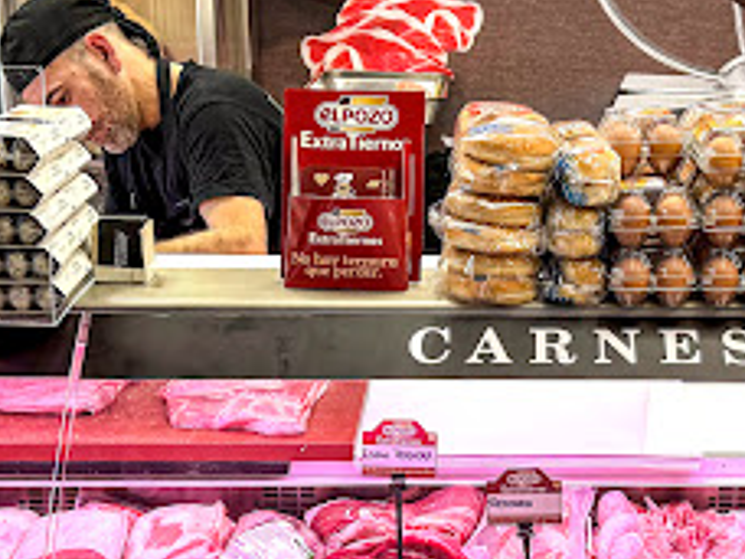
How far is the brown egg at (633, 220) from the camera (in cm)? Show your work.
Edges: (632, 190), (632, 249)
True size ≈ 9.2 cm
Size in pixels = 249 - 190 = 59 px
Focal length ≈ 1440 px
Distance from the camera = focal length · true size / size in pixels = 1440 · 9.2 / 59 = 224.5 cm
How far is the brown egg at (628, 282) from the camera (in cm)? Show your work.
Edges: (630, 251), (630, 306)
True size ≈ 8.7 cm
Size in pixels = 306 - 251 = 55 px
Distance from the camera = focal length · true size / size in pixels = 1440 · 8.7 / 55 = 227.8 cm
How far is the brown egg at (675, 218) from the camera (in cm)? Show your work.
Edges: (675, 188), (675, 248)
True size ≈ 9.4 cm
Size in pixels = 248 - 188 = 60 px
Distance from the camera = focal length · true size / size in pixels = 1440 · 9.4 / 60 = 225.6 cm
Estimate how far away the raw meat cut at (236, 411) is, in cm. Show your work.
Edges: (162, 395), (323, 395)
True size ≈ 34.9 cm
Size in pixels = 323 - 162 = 161 px
Distance from the camera = focal length · true size / size in pixels = 1440 · 34.9 / 161 = 312.1 cm
